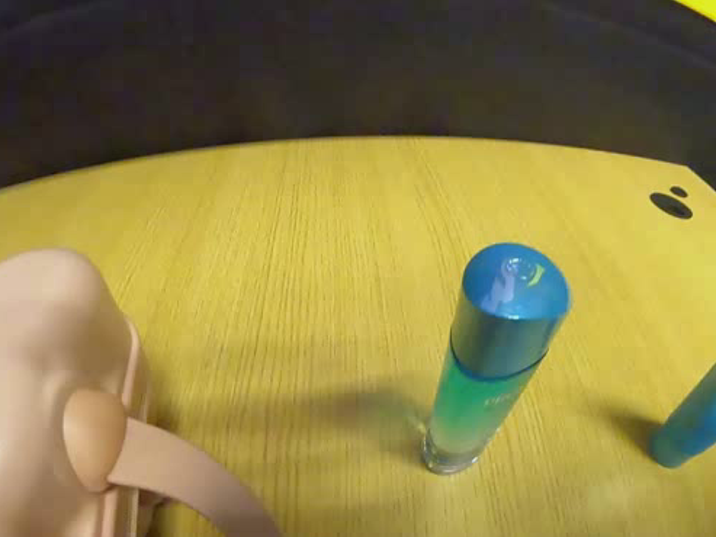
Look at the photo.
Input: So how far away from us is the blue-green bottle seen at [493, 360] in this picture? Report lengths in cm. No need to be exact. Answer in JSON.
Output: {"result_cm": 13}
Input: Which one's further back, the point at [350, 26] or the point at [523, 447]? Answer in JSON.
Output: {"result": "point at [350, 26]"}
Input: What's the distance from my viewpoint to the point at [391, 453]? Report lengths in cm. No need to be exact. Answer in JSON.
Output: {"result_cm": 22}
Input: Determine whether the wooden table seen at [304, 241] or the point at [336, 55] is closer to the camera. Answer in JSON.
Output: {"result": "wooden table seen at [304, 241]"}
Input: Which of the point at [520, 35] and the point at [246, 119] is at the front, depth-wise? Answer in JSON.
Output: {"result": "point at [520, 35]"}
